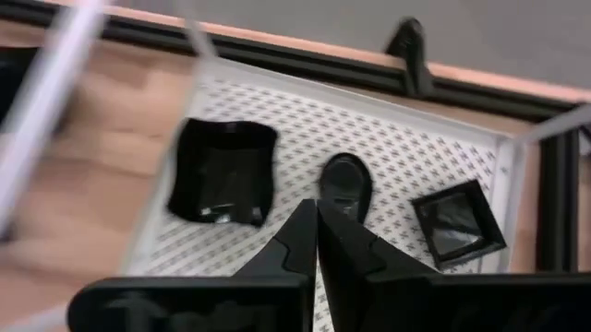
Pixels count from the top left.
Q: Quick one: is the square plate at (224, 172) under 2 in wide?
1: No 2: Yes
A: 1: No
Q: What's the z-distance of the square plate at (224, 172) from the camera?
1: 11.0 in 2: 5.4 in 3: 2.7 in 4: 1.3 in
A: 1: 11.0 in
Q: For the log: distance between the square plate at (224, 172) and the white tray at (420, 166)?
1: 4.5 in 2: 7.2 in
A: 2: 7.2 in
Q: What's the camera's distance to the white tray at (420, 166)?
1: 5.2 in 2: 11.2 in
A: 2: 11.2 in
